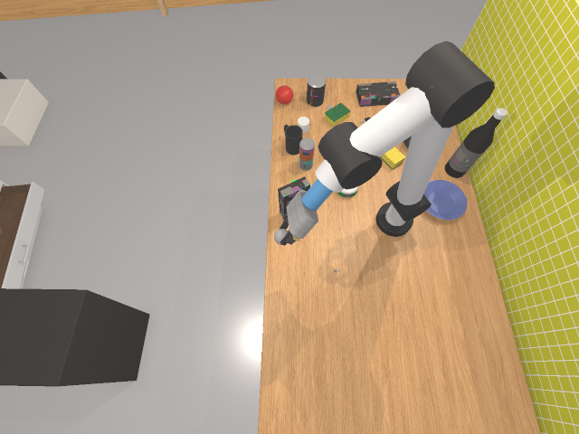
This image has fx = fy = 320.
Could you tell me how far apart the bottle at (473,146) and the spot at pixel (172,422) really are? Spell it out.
One hundred eighty-four centimetres.
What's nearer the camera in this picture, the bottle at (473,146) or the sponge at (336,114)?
The bottle.
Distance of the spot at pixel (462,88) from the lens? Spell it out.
Forty-seven centimetres.
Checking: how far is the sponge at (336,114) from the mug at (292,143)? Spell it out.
Twenty-five centimetres.
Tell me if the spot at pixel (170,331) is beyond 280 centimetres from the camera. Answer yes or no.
No.
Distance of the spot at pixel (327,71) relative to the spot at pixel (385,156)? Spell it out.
One hundred eighty centimetres.
